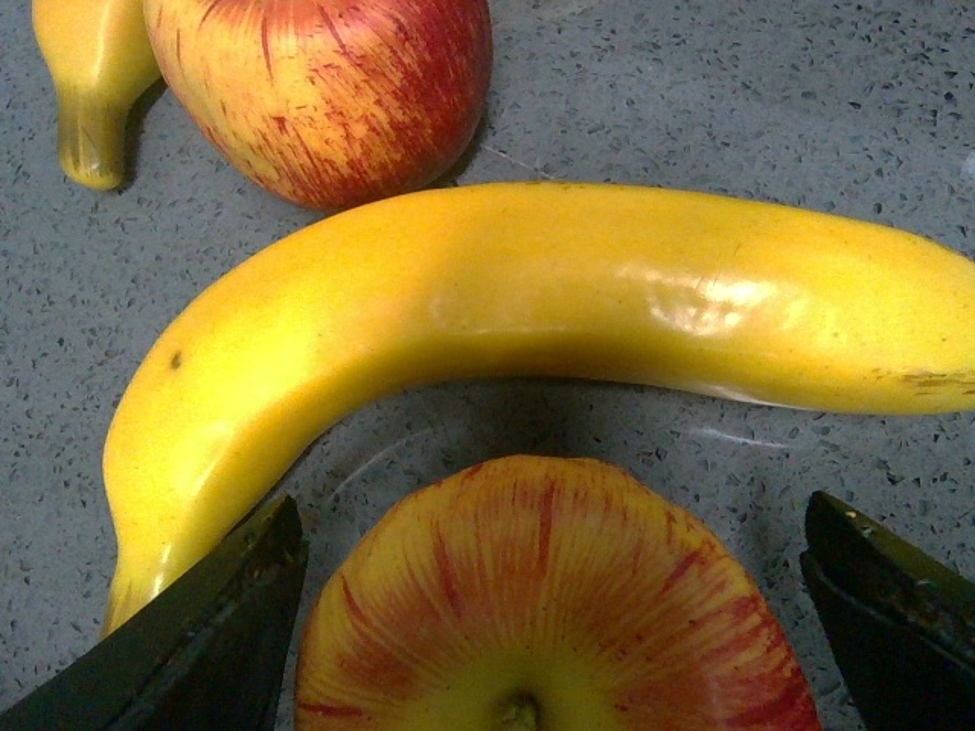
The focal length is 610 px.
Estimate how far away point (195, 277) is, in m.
0.17
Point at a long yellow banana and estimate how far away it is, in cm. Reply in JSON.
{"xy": [533, 305], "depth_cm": 11.1}
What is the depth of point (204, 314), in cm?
12.3
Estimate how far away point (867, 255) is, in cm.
10.8
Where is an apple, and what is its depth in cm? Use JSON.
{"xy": [549, 611], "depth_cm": 7.0}
